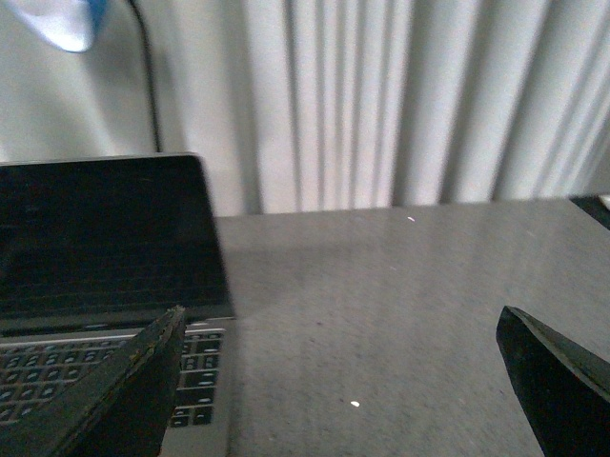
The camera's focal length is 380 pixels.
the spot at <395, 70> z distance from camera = 0.501 meters
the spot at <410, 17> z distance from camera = 0.481 meters
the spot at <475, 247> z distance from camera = 0.508 meters
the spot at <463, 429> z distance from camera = 0.311 meters
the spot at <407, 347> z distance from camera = 0.378 meters
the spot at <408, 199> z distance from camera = 0.621 meters
